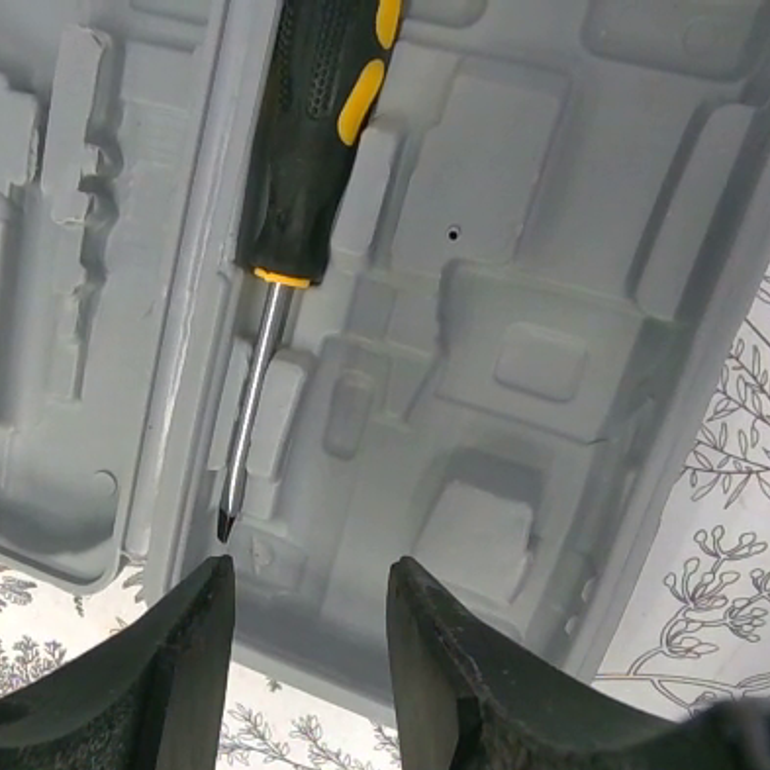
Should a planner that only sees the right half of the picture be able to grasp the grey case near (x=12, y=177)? no
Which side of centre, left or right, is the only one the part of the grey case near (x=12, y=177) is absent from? right
